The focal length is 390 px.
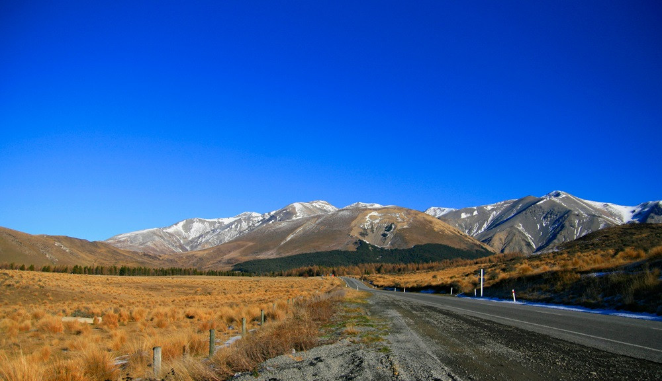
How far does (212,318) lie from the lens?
66.4 ft

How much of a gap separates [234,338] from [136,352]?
144 inches

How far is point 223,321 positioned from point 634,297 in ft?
56.4

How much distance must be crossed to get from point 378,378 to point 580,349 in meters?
4.45

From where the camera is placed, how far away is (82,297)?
3644cm

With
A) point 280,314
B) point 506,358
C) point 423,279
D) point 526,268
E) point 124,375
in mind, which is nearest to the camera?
point 506,358

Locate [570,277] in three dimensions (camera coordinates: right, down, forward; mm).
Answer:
(13665, 4971, 22000)

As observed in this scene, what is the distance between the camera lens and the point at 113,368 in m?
9.44

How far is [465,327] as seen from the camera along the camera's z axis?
12031 mm

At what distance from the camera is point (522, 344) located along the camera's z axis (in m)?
8.73

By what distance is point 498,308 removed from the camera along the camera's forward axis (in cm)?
1816

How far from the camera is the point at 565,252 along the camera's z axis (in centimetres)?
4284

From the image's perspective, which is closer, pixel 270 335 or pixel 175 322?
pixel 270 335

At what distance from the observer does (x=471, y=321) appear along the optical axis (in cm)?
1343

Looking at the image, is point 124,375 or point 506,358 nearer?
point 506,358

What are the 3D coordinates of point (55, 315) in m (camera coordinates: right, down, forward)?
(-15.43, 6.98, 21.56)

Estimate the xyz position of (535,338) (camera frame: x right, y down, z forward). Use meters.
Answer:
(5.00, 3.61, 9.41)

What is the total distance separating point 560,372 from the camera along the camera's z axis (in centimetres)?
633

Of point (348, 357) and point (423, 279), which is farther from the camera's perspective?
point (423, 279)

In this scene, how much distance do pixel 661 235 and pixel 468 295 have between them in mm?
19955

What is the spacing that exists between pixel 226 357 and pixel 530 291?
2224cm

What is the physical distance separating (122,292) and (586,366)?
160 ft

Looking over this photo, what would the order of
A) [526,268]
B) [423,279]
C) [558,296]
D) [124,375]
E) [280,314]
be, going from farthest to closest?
[423,279], [526,268], [558,296], [280,314], [124,375]
